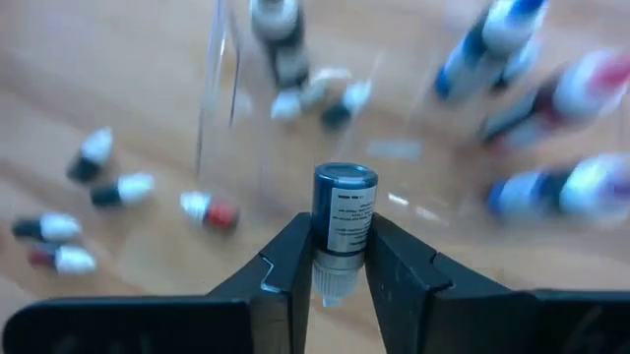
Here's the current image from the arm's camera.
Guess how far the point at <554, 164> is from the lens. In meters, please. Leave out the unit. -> 0.264
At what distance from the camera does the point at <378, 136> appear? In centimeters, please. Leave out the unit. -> 27.3
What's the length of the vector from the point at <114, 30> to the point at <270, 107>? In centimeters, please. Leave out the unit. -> 16.9
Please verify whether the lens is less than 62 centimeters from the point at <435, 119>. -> Yep.
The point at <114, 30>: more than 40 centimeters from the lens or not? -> Nope.
